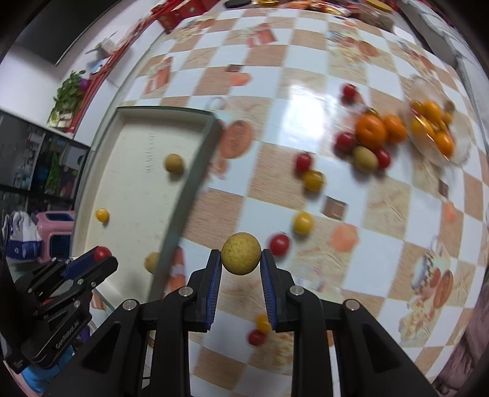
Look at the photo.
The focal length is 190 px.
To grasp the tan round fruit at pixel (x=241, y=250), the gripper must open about 0.024 m.
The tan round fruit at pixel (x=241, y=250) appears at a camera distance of 0.109 m.
